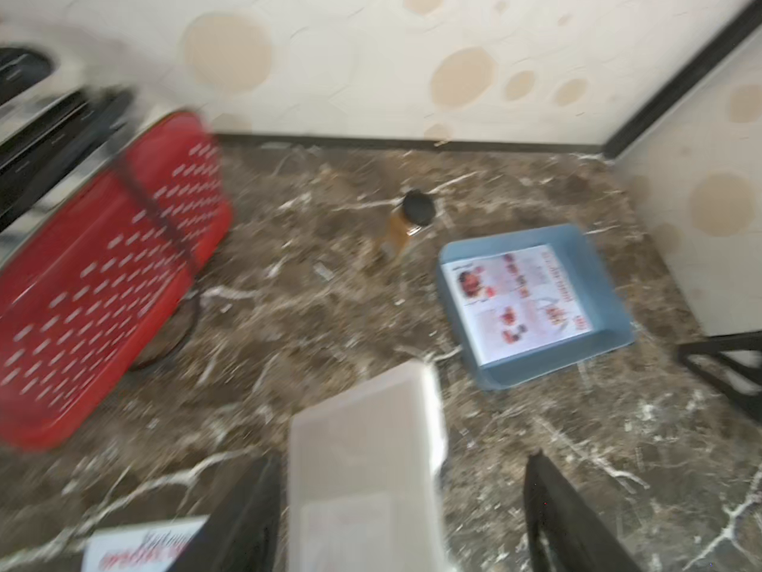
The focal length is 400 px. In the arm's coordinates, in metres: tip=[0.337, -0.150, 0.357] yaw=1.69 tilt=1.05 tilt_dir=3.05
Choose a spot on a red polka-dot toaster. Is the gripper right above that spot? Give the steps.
Red polka-dot toaster: at (17, 259)
Going straight down, the gripper lands at: (277, 503)
Error right in the image ≈ -0.178 m
Error up in the image ≈ 0.111 m
Image right, in the arm's axes = (cos(yaw), sin(yaw)) = (cos(1.69), sin(1.69)) = (-0.119, 0.993)
Image up, in the arm's axes = (-sin(yaw), cos(yaw)) = (-0.993, -0.119)
Move = error right × image right + error up × image up = -0.178 × (-0.119, 0.993) + 0.111 × (-0.993, -0.119) = (-0.089, -0.190) m
Target = tip + move = (0.337, -0.150) + (-0.089, -0.190) = (0.248, -0.340) m
Length of the move = √((-0.089)² + (-0.190)²) = 0.210 m
Lined up (within 0.02 m)? 0.210 ≥ 0.02, so no
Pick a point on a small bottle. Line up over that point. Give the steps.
Small bottle: at (414, 214)
Going straight down, the gripper lands at: (277, 503)
Error right in the image ≈ 0.104 m
Error up in the image ≈ 0.263 m
Image right, in the arm's axes = (cos(yaw), sin(yaw)) = (cos(1.69), sin(1.69)) = (-0.119, 0.993)
Image up, in the arm's axes = (-sin(yaw), cos(yaw)) = (-0.993, -0.119)
Move = error right × image right + error up × image up = 0.104 × (-0.119, 0.993) + 0.263 × (-0.993, -0.119) = (-0.274, 0.072) m
Target = tip + move = (0.337, -0.150) + (-0.274, 0.072) = (0.063, -0.078) m
Length of the move = √((-0.274)² + 0.072²) = 0.283 m
Lined up already (within 0.02 m)? 0.283 ≥ 0.02, so no
